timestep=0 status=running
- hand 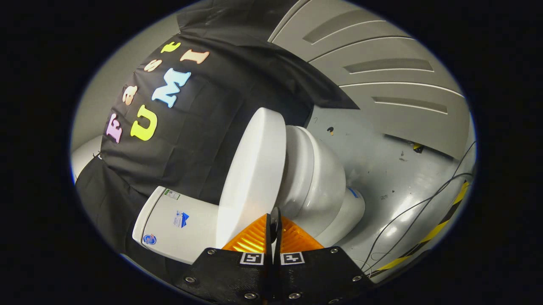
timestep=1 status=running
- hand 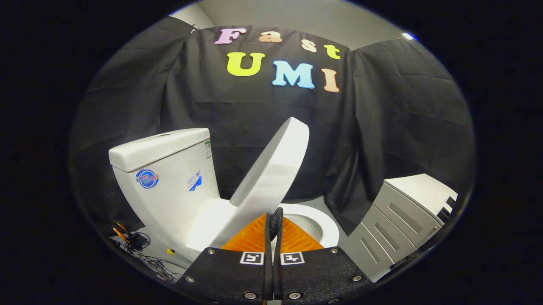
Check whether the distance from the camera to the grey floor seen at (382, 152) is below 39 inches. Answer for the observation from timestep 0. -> yes
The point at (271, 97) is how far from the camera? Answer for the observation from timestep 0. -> 37.8 inches
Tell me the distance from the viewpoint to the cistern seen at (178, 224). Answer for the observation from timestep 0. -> 13.1 inches
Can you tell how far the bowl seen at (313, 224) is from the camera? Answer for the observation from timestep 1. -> 16.7 inches
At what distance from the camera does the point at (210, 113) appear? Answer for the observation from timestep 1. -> 33.4 inches
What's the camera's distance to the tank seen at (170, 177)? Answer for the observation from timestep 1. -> 9.4 inches
